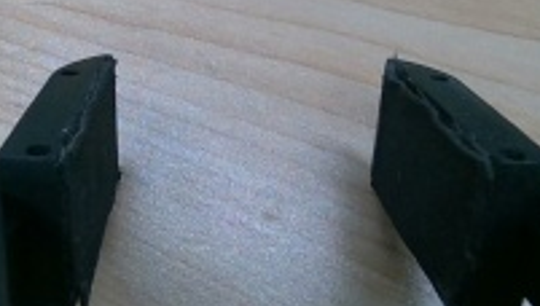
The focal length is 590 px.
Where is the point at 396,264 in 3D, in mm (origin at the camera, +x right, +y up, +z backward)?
(21, -19, -106)

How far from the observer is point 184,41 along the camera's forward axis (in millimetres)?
124

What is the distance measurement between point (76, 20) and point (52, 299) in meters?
0.07

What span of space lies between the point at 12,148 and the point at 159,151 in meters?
0.05

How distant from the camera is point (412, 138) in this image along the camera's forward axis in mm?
85

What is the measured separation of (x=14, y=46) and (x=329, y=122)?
0.07 m

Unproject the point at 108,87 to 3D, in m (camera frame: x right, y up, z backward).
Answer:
(-0.025, 0.010, -0.088)

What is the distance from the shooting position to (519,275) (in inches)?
3.01

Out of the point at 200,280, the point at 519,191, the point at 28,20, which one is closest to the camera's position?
the point at 519,191

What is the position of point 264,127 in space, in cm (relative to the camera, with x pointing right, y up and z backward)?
(-0.1, 0.5, -11.6)

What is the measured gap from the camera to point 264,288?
101mm

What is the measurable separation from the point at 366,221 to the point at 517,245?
36 millimetres

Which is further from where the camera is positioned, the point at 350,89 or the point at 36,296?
the point at 350,89

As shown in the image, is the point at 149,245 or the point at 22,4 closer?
the point at 149,245

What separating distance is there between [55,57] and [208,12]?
0.116 feet

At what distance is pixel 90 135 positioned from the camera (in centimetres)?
7.6

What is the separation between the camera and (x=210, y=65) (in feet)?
0.40

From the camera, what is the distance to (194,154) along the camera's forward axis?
11.1cm

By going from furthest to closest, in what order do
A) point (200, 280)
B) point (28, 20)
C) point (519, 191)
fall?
1. point (28, 20)
2. point (200, 280)
3. point (519, 191)

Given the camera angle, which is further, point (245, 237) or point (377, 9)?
point (377, 9)

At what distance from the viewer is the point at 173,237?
4.05 inches

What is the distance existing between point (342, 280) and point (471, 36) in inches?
2.55

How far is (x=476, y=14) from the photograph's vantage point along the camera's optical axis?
0.14 m
